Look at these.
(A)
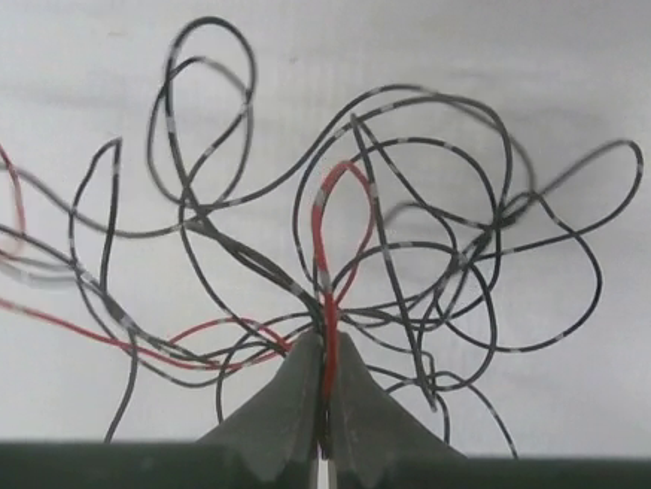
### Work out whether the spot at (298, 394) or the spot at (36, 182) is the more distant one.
the spot at (36, 182)

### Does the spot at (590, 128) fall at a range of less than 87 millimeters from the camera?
no

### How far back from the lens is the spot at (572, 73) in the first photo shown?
~204 millimeters

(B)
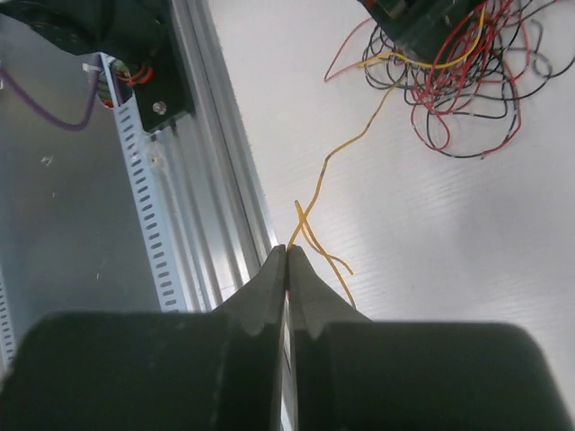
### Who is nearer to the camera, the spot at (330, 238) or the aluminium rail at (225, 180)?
the spot at (330, 238)

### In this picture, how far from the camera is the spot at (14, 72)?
~524 millimeters

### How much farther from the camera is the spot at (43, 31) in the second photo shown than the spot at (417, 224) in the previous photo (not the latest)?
42 millimeters

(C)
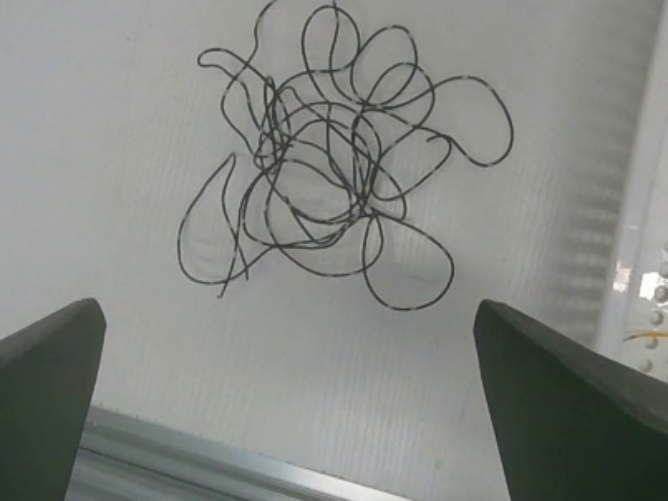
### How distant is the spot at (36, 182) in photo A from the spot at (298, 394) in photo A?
~265 millimeters

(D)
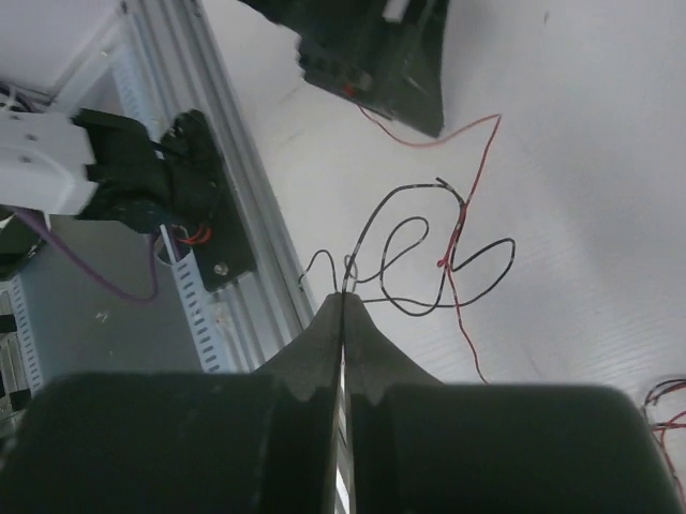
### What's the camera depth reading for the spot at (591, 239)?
~285 millimeters

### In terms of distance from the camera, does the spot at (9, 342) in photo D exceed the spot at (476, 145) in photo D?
yes

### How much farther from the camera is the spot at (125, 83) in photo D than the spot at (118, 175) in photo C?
148 millimeters

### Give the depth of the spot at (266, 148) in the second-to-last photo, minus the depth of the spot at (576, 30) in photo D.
75 millimeters

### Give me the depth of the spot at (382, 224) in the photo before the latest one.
~352 millimeters

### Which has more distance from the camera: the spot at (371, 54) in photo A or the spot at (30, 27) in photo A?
the spot at (30, 27) in photo A

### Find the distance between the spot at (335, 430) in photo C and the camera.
~361 millimeters

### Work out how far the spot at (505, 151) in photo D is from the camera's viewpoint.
~311 millimeters

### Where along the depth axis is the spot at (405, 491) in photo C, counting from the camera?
~355 millimeters

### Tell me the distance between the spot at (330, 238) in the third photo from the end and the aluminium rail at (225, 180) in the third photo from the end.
~121 millimeters

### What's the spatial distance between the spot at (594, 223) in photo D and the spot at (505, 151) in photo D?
~81 millimeters

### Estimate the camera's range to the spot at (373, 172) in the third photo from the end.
~273 millimeters

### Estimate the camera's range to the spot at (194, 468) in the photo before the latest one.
~379 millimeters

